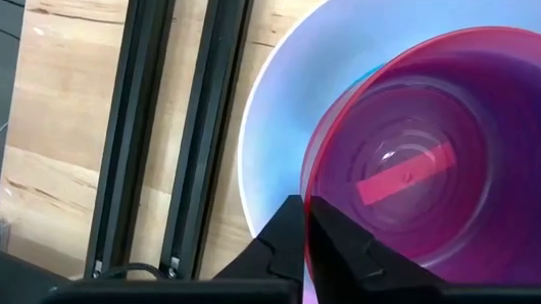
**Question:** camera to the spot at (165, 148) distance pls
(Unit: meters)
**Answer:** 0.221 meters

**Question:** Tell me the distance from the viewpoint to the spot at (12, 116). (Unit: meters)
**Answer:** 0.261 meters

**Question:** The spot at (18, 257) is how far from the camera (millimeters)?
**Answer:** 261 millimeters

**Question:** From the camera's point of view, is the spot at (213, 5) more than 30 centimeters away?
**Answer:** no

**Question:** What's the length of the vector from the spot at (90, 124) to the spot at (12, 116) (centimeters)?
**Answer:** 7.8 centimeters

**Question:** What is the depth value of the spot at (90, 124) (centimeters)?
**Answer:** 23.9 centimeters

